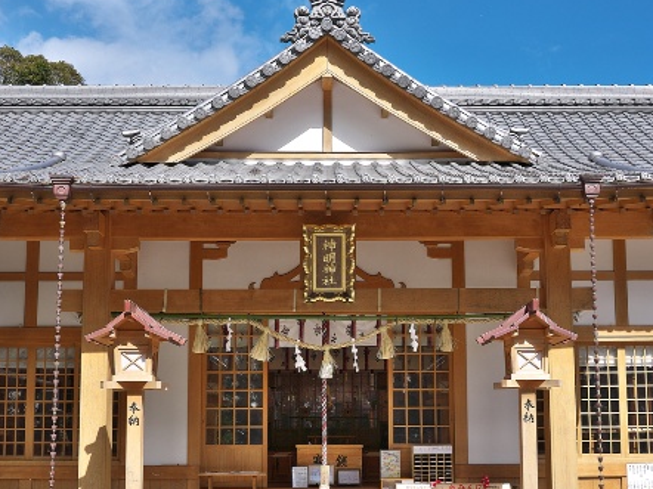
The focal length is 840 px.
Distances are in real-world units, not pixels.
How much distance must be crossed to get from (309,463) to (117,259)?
5670 millimetres

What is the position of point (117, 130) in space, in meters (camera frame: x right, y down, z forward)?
(-3.82, -2.07, 15.50)

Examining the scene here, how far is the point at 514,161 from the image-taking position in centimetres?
1152

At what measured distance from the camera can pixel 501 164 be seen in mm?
11513

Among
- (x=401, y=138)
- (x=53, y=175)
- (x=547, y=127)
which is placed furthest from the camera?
(x=547, y=127)

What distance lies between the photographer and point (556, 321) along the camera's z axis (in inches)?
422

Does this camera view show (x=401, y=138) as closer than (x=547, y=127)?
Yes

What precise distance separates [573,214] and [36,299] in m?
7.85

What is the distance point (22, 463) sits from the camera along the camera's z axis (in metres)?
12.2

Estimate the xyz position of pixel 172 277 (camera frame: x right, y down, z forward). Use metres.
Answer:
(-2.32, 0.49, 12.67)

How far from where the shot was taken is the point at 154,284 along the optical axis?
41.5 feet

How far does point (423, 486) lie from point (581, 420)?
294 cm

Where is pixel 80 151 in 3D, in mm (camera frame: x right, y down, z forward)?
(-4115, -1550, 14178)

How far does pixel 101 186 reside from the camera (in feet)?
32.8

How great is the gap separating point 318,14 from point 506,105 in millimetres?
5746

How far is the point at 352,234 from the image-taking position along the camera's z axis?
1081 cm

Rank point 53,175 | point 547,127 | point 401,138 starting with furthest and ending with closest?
point 547,127, point 401,138, point 53,175

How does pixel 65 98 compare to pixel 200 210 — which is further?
pixel 65 98

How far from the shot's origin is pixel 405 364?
12.8m

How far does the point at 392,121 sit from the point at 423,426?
15.0ft

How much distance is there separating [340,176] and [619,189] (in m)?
3.41

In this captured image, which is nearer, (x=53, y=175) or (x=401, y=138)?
(x=53, y=175)

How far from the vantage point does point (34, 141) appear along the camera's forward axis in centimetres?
1485
